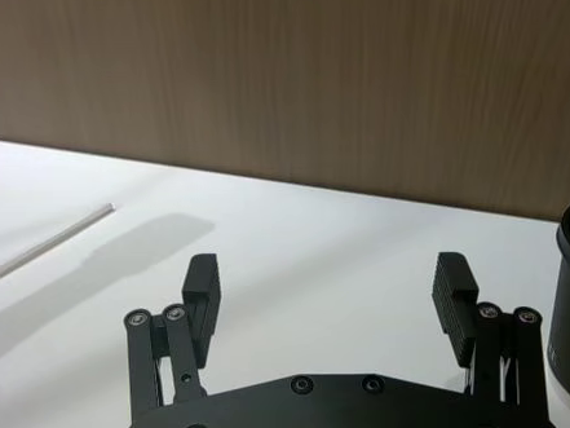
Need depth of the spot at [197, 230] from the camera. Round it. Estimated at 41 centimetres.
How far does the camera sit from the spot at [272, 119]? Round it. It's about 43 centimetres away.
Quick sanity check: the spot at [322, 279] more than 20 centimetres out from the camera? yes
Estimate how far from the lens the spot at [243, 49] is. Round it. The spot at [243, 49] sits about 41 centimetres away.
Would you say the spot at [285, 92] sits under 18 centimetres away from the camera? no
